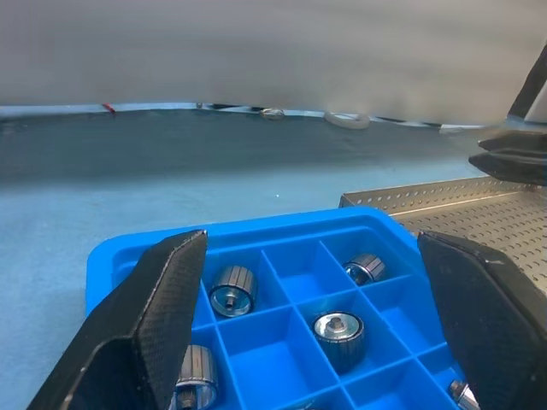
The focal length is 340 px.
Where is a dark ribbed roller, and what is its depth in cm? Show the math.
Pixel: (338, 330)
Edges: (329, 312), (358, 362)
Size in pixels = sqrt((358 - 329)^2 + (362 - 312)^2) = 58 px
Physical size ≈ 3.6 cm
Distance = focal length * physical size / size in pixels = 340 * 3.6 / 58 = 21.1 cm
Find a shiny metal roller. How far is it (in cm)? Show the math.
Pixel: (232, 294)
Edges: (209, 291), (256, 291)
Size in pixels = 256 - 209 = 47 px
Physical size ≈ 3.2 cm
Distance = focal length * physical size / size in pixels = 340 * 3.2 / 47 = 23.1 cm
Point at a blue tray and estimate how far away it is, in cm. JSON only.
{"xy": [274, 366], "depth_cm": 21.0}
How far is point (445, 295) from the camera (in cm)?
8.8
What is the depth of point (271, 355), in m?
0.216
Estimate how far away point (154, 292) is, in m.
0.069
